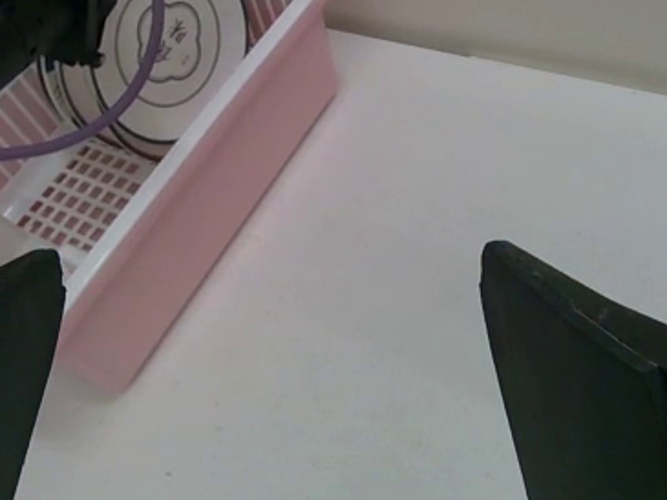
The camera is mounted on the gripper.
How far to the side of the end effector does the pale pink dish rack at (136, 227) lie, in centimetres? 10.8 cm left
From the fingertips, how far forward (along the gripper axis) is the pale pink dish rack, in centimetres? about 21.9 cm
